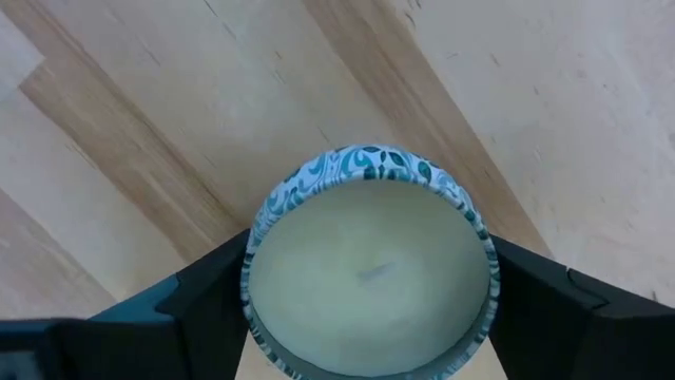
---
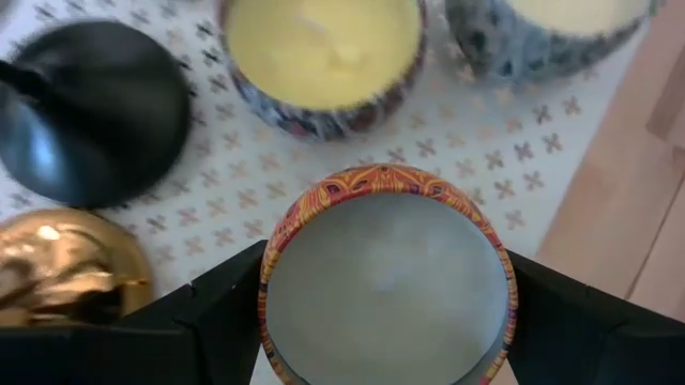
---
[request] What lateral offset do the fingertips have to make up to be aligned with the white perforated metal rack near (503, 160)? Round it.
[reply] Roughly 5 cm right.
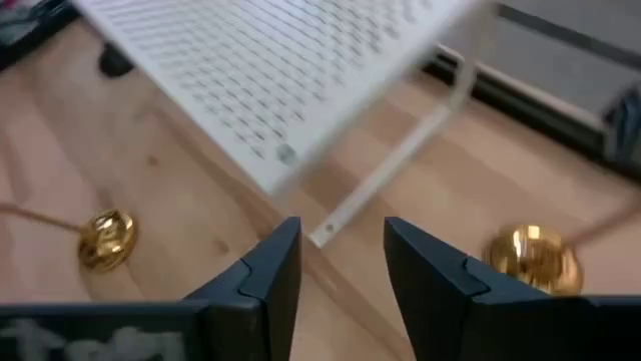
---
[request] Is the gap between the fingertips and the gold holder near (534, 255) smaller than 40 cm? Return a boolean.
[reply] true
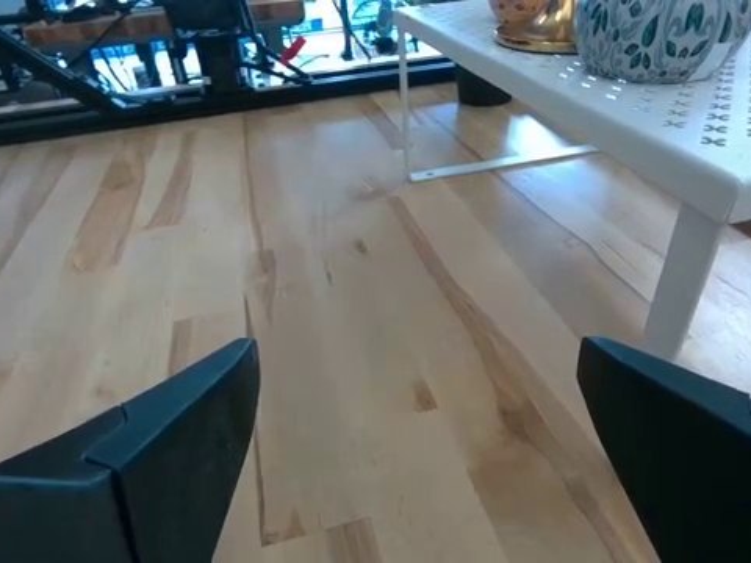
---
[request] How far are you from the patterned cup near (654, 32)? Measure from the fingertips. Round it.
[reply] Something like 15 cm.
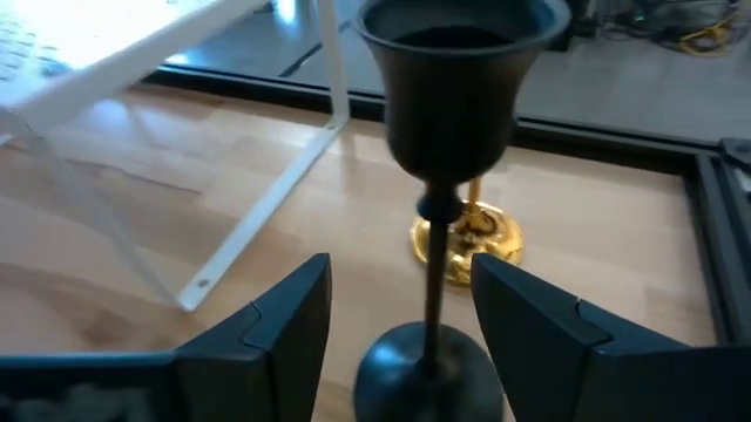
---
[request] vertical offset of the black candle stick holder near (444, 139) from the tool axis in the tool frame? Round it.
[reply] Target offset 4 cm up.
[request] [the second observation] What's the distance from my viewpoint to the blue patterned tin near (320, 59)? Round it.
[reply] It's 10 cm away.
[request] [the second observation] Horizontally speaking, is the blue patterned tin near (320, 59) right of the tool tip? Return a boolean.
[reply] false
